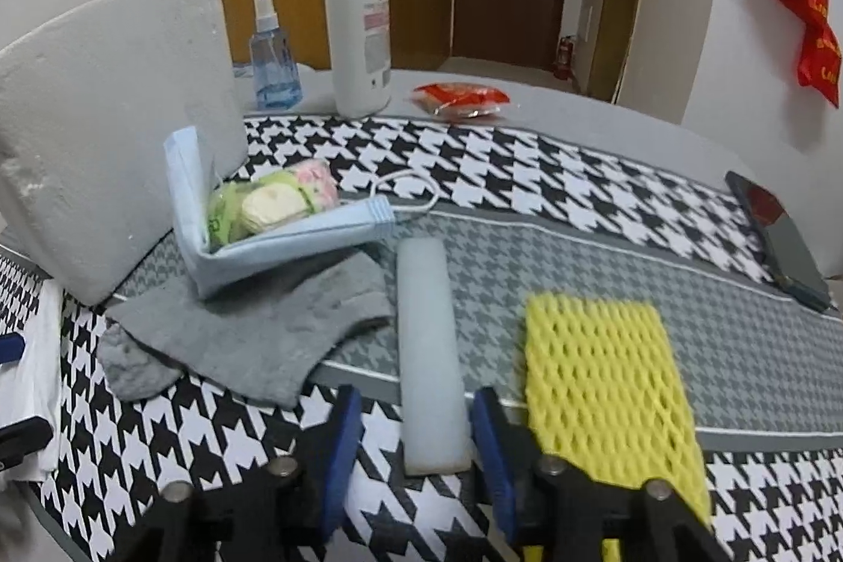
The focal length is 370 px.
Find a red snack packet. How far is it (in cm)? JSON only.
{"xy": [461, 99], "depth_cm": 27.0}
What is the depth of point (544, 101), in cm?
33.4
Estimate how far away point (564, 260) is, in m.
0.180
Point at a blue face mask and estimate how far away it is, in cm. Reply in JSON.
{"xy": [271, 247], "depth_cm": 13.2}
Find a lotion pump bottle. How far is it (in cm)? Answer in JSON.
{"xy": [358, 48], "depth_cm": 24.3}
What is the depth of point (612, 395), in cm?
11.7
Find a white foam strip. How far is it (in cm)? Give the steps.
Pixel: (431, 355)
Opposite edges: (398, 359), (459, 353)
Size in pixels = sqrt((459 - 398)^2 + (359 - 353)^2) = 61 px
True size ≈ 2.3 cm
Depth = focal length * true size / size in pixels = 370 * 2.3 / 61 = 14.0 cm
